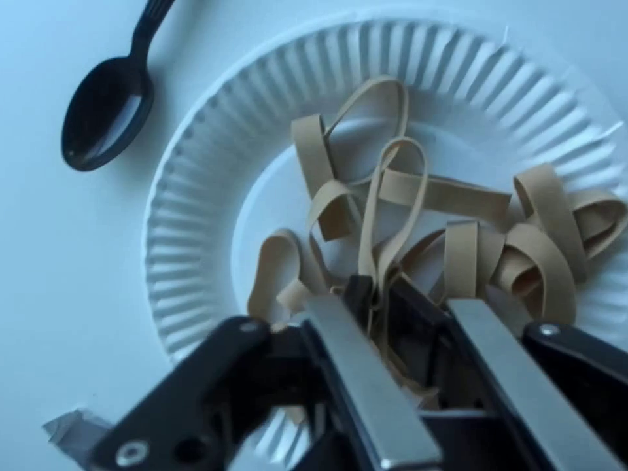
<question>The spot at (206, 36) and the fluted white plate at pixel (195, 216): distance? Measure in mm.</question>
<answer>Roughly 84 mm in a straight line.</answer>
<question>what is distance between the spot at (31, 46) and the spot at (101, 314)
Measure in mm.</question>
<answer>Approximately 141 mm.</answer>
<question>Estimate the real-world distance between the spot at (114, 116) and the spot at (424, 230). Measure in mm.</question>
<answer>Looks like 153 mm.</answer>
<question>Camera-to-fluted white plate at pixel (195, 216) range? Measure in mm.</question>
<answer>Its depth is about 228 mm.</answer>
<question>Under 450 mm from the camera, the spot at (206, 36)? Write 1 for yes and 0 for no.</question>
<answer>1</answer>
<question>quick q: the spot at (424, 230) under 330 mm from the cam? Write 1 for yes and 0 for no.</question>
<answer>1</answer>
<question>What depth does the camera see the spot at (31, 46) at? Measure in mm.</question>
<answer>231 mm, roughly.</answer>
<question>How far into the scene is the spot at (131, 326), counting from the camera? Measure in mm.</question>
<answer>Looks like 253 mm.</answer>
